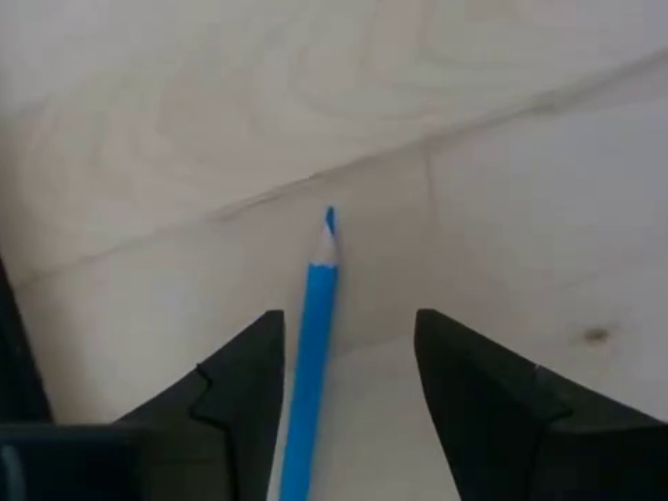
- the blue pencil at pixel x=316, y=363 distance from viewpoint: 12.3 centimetres
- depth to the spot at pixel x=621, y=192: 11.7 centimetres
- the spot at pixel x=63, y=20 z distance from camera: 12.8 centimetres
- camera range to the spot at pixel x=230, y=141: 12.5 centimetres
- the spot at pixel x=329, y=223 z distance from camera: 12.3 centimetres
